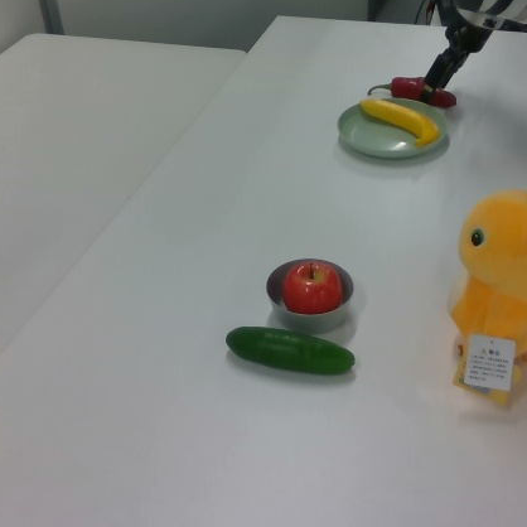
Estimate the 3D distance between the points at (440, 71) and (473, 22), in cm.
10.2
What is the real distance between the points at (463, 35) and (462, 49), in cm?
2.6
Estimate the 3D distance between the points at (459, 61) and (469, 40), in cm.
5.1
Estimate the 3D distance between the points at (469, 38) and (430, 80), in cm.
9.9
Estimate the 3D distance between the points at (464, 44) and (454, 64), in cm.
4.9
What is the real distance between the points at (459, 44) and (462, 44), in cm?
0.4
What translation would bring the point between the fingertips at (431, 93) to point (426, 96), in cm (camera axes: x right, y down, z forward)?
-2.1, 1.2, -4.5
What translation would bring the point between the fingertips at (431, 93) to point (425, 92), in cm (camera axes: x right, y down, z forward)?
-2.4, 0.6, -4.7
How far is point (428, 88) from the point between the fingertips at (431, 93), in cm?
5.6
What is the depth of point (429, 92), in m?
1.453
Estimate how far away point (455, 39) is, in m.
1.393
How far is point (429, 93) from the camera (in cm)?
145.4
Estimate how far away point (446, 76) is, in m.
1.432
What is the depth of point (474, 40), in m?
1.380
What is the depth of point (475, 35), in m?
1.373
